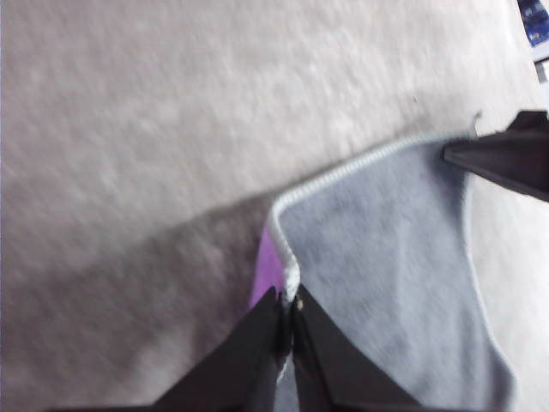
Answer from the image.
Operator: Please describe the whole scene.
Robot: A grey cloth with a pale edge lies on a plain greyish-brown surface, with a bit of purple showing along one side. Dark gripper parts reach in from the bottom and the right. Something pale and bluish is partly visible in the top right corner.
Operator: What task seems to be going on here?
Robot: Handling or folding fabric
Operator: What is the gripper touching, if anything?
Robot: A piece of cloth
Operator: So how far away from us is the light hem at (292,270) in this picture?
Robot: 119mm
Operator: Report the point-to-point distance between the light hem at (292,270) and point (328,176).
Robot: 83mm
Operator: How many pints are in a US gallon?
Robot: 8 pints
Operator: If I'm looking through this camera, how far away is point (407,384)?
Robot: 215mm
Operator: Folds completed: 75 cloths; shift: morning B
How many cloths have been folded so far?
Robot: 75 cloths
